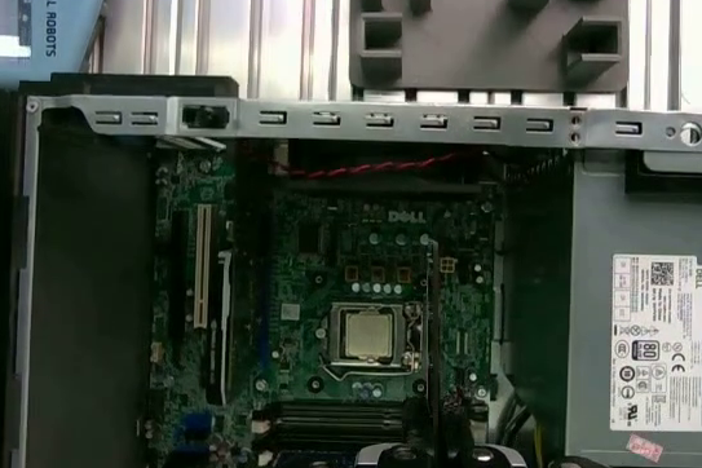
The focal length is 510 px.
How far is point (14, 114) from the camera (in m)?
0.214
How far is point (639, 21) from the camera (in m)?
0.381
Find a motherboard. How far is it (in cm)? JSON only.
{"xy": [314, 321], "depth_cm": 36.5}
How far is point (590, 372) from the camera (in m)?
0.225
